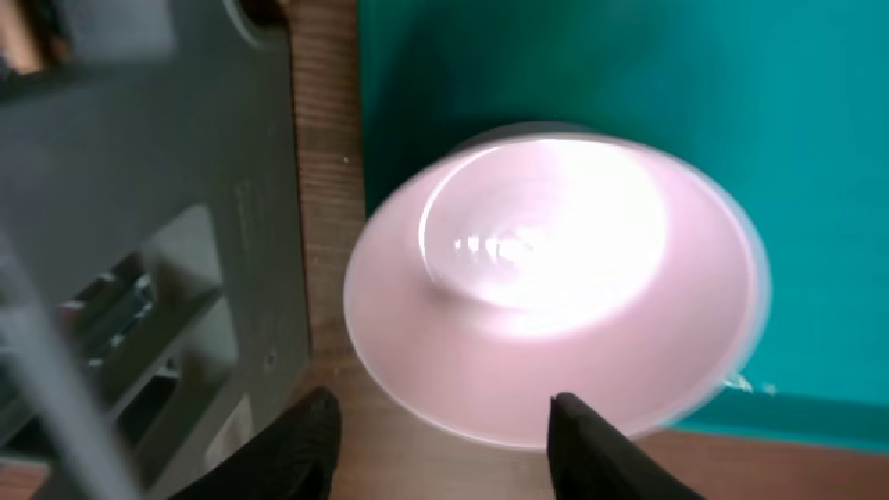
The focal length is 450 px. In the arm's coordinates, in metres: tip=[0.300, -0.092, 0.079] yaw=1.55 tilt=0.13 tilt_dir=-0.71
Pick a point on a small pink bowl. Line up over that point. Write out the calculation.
Small pink bowl: at (557, 272)
Spot straight below the gripper: (460, 244)
Offset right in the picture ≈ 0.034 m
Offset up in the picture ≈ -0.011 m
Picture right, in the arm's axes = (cos(yaw), sin(yaw)) = (cos(1.55), sin(1.55)) = (0.021, 1.000)
Picture up, in the arm's axes = (-sin(yaw), cos(yaw)) = (-1.000, 0.021)
Move = offset right · picture right + offset up · picture up = 0.034 · (0.021, 1.000) + (-0.011) · (-1.000, 0.021) = (0.012, 0.034) m
New position = tip + move = (0.300, -0.092) + (0.012, 0.034) = (0.312, -0.058) m
Distance to move = √(0.012² + 0.034²) = 0.036 m
Lined up before the move (within 0.02 m)? 0.036 ≥ 0.02, so no
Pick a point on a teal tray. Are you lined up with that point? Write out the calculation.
Teal tray: at (742, 84)
Spot straight below the gripper: (460, 244)
Offset right in the picture ≈ 0.083 m
Offset up in the picture ≈ 0.052 m
Picture right, in the arm's axes = (cos(yaw), sin(yaw)) = (cos(1.55), sin(1.55)) = (0.021, 1.000)
Picture up, in the arm's axes = (-sin(yaw), cos(yaw)) = (-1.000, 0.021)
Move = offset right · picture right + offset up · picture up = 0.083 · (0.021, 1.000) + 0.052 · (-1.000, 0.021) = (-0.050, 0.084) m
New position = tip + move = (0.300, -0.092) + (-0.050, 0.084) = (0.250, -0.008) m
Distance to move = √((-0.050)² + 0.084²) = 0.098 m
Lined up (within 0.02 m)? 0.098 ≥ 0.02, so no
